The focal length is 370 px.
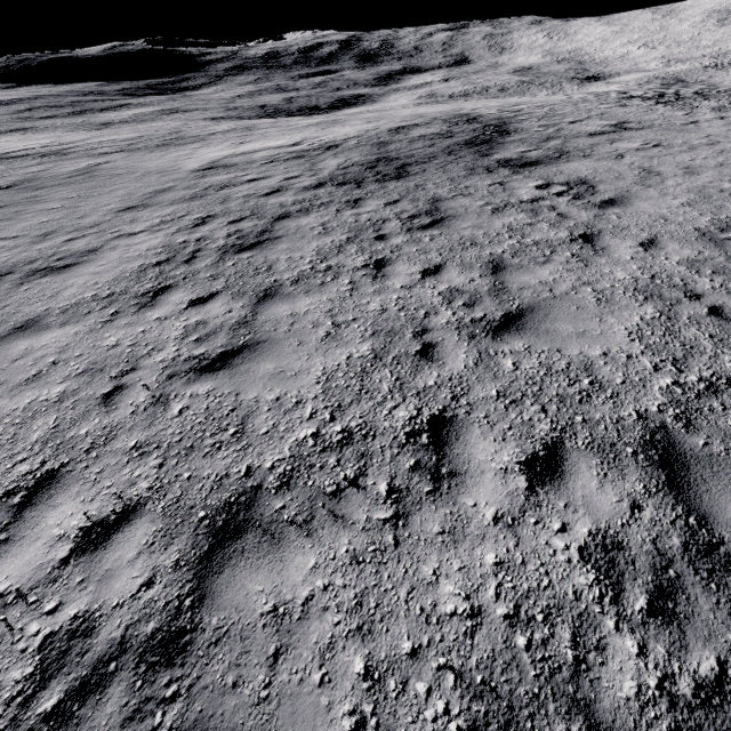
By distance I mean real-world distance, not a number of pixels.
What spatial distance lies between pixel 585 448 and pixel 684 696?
6.02 ft

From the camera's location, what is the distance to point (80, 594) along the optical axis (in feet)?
9.59

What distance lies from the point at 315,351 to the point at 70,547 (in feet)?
10.5

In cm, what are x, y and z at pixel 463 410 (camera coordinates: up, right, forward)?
(-50, 109, 408)

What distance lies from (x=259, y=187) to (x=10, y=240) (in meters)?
6.77

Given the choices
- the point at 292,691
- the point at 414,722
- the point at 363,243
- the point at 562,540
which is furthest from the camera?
the point at 363,243

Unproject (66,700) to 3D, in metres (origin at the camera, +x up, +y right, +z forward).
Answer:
(-2.23, -1.99, 2.44)

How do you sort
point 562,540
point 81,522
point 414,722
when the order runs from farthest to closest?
point 81,522
point 562,540
point 414,722

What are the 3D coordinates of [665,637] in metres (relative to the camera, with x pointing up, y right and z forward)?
(-1.84, 2.03, 2.47)

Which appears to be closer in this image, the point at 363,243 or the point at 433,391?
the point at 433,391

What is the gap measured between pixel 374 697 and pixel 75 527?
297 cm

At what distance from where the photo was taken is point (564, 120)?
705 inches

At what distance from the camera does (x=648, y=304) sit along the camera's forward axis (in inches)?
211

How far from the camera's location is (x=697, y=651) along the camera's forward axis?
241 cm

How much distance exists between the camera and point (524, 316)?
210 inches

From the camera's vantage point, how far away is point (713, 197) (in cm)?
840

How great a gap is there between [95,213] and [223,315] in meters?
8.49

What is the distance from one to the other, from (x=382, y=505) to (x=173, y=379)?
3.28m

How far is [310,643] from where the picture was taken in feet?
8.46

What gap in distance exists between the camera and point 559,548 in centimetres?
293

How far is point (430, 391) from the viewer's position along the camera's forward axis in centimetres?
434

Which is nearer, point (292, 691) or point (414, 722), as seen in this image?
point (414, 722)

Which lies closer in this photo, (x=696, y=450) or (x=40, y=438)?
(x=696, y=450)
